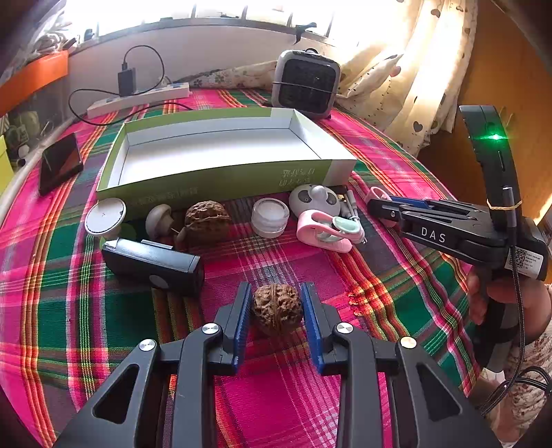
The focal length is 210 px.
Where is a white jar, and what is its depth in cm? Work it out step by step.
Pixel: (270, 217)
Edge pixels: (265, 237), (273, 198)
Size in the image = √((273 − 265)² + (237 − 198)²) = 40 px
Physical size ≈ 3.1 cm
Depth = focal length × physical size ÷ size in the image = 210 × 3.1 ÷ 40 = 16.3 cm
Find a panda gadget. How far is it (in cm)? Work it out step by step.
Pixel: (314, 200)
Edge pixels: (288, 201), (339, 199)
Size in the image = √((339 − 288)² + (201 − 199)²) = 51 px
Physical size ≈ 4.4 cm
Depth = focal length × physical size ÷ size in the image = 210 × 4.4 ÷ 51 = 18.1 cm
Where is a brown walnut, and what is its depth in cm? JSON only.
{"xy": [278, 308], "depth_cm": 10.3}
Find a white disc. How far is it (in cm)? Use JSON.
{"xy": [104, 217], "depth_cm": 10.6}
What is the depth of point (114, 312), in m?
0.10
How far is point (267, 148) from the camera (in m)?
0.25
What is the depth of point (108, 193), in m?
0.12
